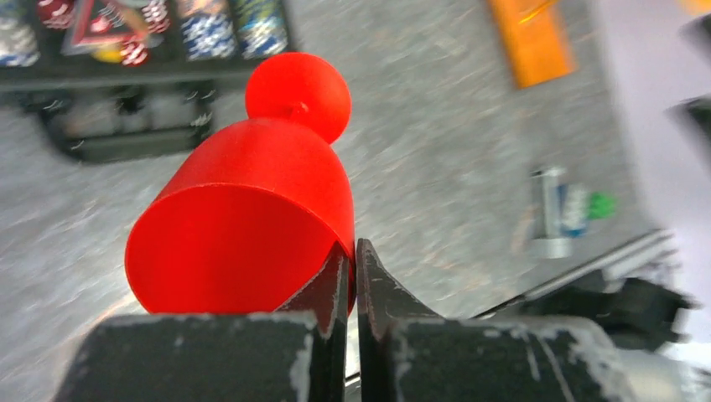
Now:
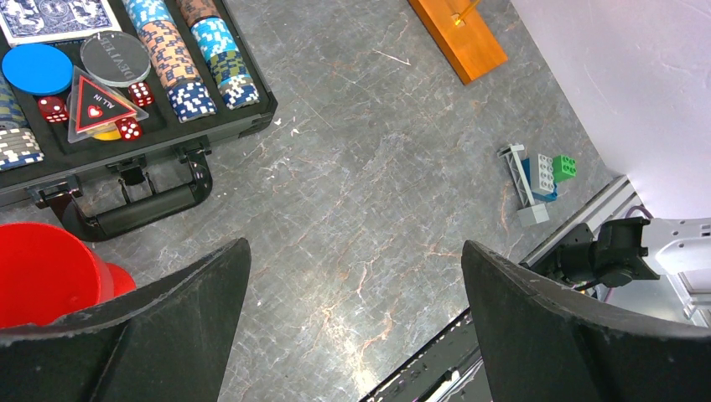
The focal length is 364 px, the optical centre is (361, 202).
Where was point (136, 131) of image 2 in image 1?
[138, 58]
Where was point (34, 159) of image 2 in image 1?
[20, 63]
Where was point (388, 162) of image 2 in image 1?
[407, 154]
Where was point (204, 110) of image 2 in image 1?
[216, 52]
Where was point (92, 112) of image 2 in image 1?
[95, 27]
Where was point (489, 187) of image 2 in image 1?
[510, 206]
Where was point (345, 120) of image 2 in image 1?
[372, 98]
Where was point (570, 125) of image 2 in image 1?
[620, 161]
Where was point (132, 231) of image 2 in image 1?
[114, 163]
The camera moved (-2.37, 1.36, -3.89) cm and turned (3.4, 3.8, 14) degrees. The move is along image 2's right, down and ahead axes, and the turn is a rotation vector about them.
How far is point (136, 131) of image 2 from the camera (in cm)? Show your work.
Match in image 1: (138, 58)
Lens distortion: small
Corrected for the turn = (138, 58) rotated by (-3.4, -3.8, -14) degrees = (81, 138)
Parallax in x = 81 - 136 = -55 px
Pixels from centre = 81 - 361 = -280 px
Depth = (focal length * move right - pixels from centre * move ahead) / parallax = (364 * (-2.37) - (-280) * (-3.89)) / (-55) = (-862.68 - 1089.2) / (-55) = -1951.88 / (-55) = 35.5 cm
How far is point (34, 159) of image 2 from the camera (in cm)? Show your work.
Match in image 1: (20, 63)
Lens distortion: small
Corrected for the turn = (20, 63) rotated by (-3.4, -3.8, -14) degrees = (-46, 172)
Parallax in x = -46 - 34 = -80 px
Pixels from centre = -46 - 361 = -407 px
Depth = (focal length * move right - pixels from centre * move ahead) / parallax = (364 * (-2.37) - (-407) * (-3.89)) / (-80) = (-862.68 - 1583.23) / (-80) = -2445.91 / (-80) = 30.6 cm
